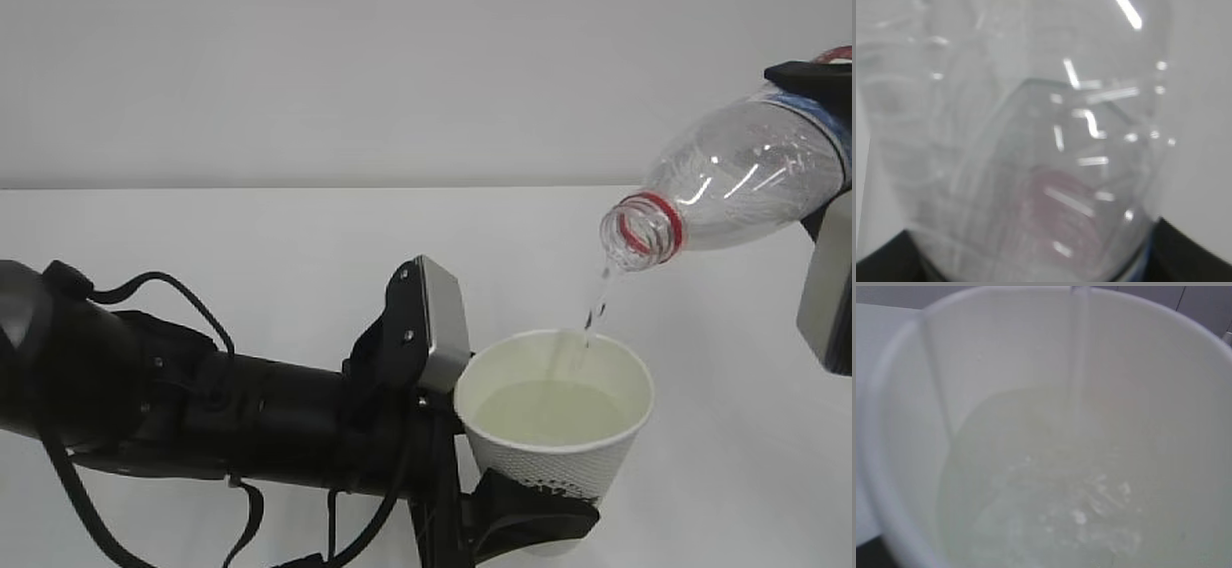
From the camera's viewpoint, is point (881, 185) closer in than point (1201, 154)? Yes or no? No.
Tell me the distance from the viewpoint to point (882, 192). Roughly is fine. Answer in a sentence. Its depth is about 47 cm.
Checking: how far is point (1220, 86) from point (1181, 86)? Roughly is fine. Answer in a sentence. The distance is about 4 cm.
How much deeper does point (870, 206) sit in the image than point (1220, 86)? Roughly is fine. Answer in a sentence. I'd say 11 cm.
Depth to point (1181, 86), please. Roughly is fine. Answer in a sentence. I'd estimate 38 cm.
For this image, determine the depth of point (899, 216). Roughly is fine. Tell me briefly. Estimated at 47 cm.
